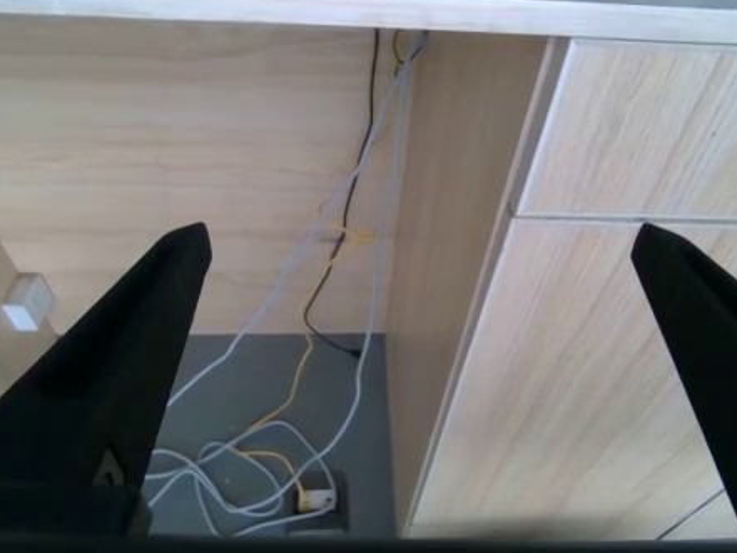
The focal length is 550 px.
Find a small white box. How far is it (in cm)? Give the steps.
Location: (27, 304)
Endpoints: (14, 326), (43, 277)
Size in the image = sqrt((43 - 14)**2 + (326 - 277)**2) = 57 px
Actual size ~ 10.8 cm
Depth = focal length * actual size / size in the image = 550 * 10.8 / 57 = 104.2 cm
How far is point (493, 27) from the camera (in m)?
0.292
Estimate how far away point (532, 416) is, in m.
0.640
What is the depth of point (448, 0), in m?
0.282
